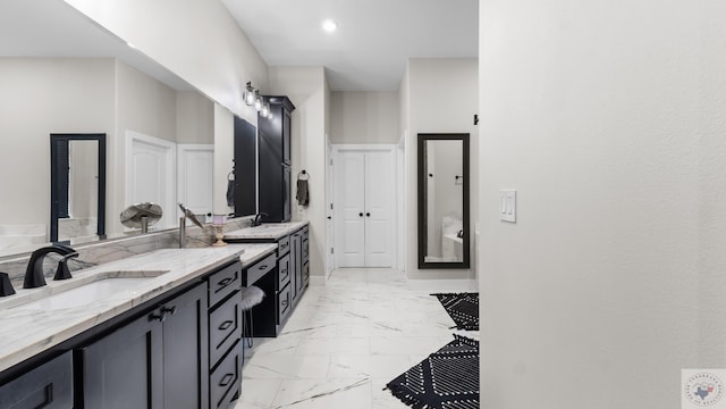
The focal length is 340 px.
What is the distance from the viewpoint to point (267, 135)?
407 cm

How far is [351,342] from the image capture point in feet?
9.08

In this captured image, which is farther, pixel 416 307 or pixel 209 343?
pixel 416 307

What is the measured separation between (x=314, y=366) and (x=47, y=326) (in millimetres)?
1806

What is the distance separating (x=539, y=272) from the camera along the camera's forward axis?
1.03 meters

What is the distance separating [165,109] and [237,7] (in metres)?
1.60

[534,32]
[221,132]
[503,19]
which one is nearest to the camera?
[534,32]

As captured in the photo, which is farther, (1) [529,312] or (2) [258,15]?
(2) [258,15]

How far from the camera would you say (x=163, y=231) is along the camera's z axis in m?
2.22

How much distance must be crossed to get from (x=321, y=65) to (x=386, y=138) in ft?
5.34

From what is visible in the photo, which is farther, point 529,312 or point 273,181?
point 273,181

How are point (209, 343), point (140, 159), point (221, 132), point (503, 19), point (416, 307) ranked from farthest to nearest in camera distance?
point (416, 307)
point (221, 132)
point (140, 159)
point (209, 343)
point (503, 19)

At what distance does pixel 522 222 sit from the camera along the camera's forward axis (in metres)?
1.14

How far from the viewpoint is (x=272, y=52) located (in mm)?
4137

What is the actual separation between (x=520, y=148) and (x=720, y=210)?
70 cm

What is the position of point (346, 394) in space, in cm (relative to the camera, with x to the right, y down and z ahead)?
(-10, 115, 204)

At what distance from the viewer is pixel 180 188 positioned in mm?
2371

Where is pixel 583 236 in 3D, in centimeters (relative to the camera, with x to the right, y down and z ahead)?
(53, 8, 81)

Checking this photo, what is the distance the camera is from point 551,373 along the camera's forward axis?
95 cm

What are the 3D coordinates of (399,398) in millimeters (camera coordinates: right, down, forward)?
(219, 1147, 2004)

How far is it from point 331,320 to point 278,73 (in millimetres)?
3271

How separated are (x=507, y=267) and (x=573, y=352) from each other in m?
0.43

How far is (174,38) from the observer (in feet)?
7.56
